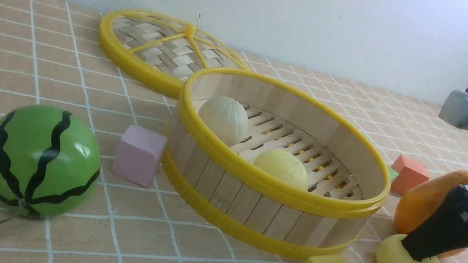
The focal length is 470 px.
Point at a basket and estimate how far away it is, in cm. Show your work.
Position in the image: (298, 223)
Opposite edges: (173, 113), (368, 219)
Apparent size = sqrt((368 - 173)^2 + (219 - 113)^2) = 222 px
Actual size: about 19.3 cm
Distance from the camera = focal length * actual size / apparent size = 470 * 19.3 / 222 = 40.9 cm
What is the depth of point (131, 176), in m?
0.404
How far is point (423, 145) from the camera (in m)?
0.795
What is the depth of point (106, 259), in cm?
32.7
